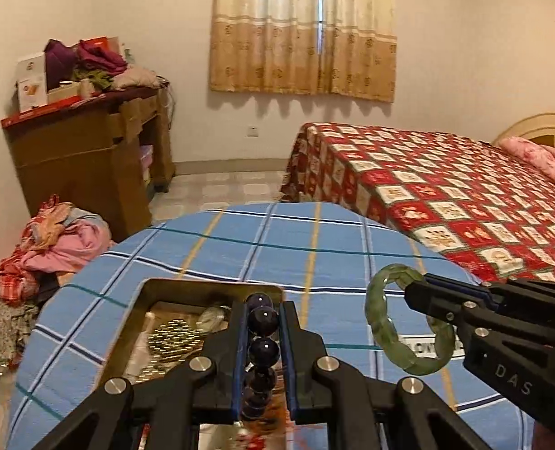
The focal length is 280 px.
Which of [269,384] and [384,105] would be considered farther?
[384,105]

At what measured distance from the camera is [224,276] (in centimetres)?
33.5

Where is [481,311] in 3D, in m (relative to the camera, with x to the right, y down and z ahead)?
(0.103, 0.041, 0.107)

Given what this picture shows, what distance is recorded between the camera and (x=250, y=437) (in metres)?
0.17

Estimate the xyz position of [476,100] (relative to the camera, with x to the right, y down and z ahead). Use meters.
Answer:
(2.015, -1.265, 2.061)

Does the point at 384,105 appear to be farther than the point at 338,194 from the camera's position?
Yes

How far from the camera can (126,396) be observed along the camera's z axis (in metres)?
0.06

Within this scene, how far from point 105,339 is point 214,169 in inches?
84.00

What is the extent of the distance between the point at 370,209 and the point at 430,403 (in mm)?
669

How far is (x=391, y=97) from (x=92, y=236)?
2.33 metres

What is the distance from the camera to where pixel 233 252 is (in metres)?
0.38

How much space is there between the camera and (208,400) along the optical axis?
0.07 m

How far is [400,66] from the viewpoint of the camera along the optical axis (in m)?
1.93

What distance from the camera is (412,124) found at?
2.23m

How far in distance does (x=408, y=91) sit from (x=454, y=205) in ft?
6.62

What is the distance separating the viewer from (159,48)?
1.65 meters

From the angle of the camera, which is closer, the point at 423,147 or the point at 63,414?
the point at 63,414
